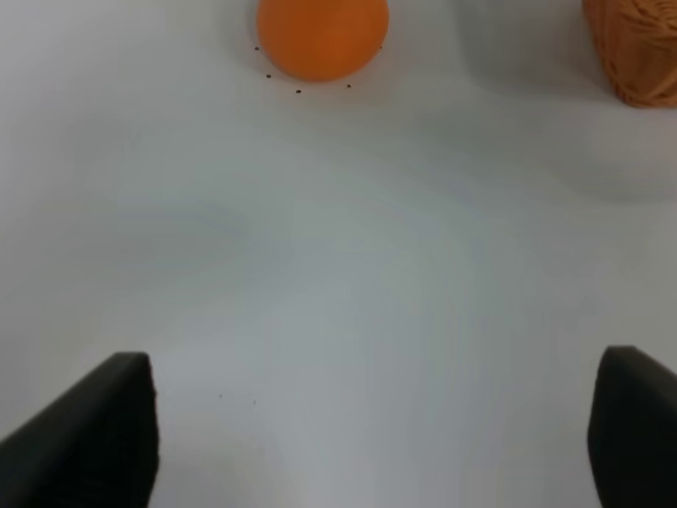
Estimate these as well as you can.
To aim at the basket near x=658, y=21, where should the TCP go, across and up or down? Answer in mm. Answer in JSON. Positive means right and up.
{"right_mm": 161, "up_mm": 21}

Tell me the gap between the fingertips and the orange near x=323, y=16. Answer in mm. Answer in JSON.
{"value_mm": 352}

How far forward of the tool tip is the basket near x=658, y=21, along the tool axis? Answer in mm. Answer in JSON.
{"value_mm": 305}

